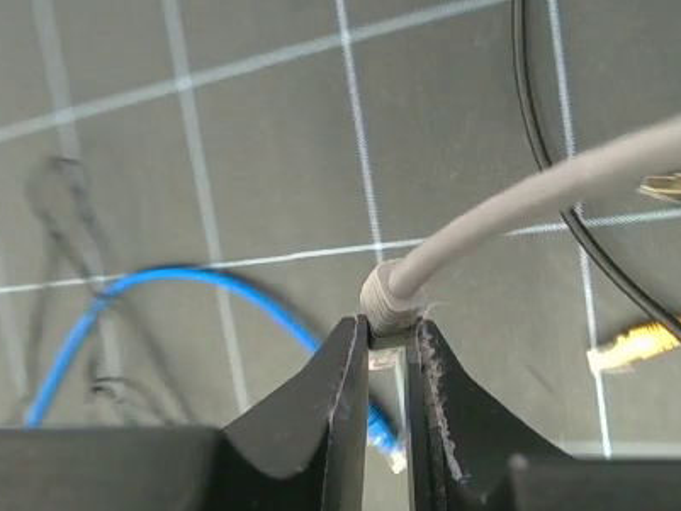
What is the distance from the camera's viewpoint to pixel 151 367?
17.66 inches

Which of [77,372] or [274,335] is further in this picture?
[77,372]

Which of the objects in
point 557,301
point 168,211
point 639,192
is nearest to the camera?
point 639,192

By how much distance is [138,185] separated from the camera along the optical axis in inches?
16.85

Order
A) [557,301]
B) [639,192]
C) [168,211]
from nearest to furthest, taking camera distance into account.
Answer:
[639,192], [557,301], [168,211]

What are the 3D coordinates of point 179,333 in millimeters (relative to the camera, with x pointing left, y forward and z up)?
(101, 431, -50)

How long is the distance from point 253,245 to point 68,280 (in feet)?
0.533

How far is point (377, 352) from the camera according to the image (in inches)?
5.59

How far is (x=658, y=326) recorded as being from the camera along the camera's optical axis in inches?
11.21

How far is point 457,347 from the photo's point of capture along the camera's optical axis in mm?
338

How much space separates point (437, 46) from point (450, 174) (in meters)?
0.062

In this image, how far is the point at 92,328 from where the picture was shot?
47.1 centimetres

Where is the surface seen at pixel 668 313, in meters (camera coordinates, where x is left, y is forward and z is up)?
(-0.144, 0.281, -0.026)

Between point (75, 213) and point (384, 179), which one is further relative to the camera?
point (75, 213)

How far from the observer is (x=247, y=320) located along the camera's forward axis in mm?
402

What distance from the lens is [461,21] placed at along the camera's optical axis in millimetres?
310

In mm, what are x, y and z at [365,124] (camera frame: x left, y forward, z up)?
(-14, 343, 67)

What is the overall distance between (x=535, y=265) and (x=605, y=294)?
3.5 centimetres

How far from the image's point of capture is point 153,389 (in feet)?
1.480

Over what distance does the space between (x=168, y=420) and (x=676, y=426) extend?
1.024 feet

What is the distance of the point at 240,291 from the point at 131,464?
356 millimetres

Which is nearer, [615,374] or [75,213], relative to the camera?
[615,374]

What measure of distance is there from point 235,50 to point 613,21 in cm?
20.2
